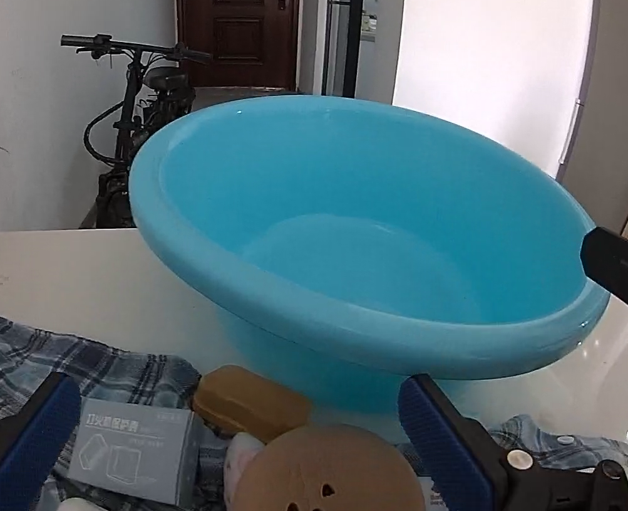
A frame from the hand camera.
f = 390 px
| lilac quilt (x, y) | not visible |
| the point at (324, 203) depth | 14 inches |
